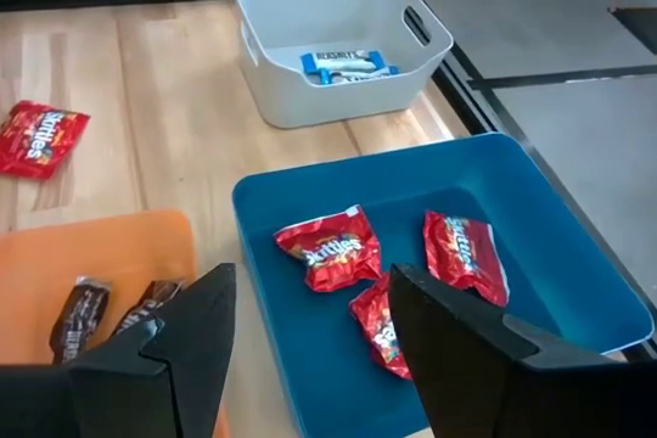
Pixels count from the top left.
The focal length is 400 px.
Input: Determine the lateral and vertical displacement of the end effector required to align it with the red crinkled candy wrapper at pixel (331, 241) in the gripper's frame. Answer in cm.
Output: 2.5 to the right, then 7.7 down
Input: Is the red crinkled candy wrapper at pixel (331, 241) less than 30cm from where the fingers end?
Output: Yes
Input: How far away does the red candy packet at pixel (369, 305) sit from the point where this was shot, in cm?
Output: 29.8
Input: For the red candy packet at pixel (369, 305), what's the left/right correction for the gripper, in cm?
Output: 5.1 to the right
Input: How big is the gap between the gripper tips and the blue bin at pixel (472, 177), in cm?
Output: 32.1
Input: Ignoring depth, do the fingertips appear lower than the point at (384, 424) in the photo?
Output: No
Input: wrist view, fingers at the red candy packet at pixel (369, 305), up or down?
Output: down
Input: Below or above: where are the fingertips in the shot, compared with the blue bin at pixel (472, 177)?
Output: Below
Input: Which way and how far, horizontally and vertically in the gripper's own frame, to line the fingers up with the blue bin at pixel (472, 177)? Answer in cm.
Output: 16.6 to the right, then 4.1 down
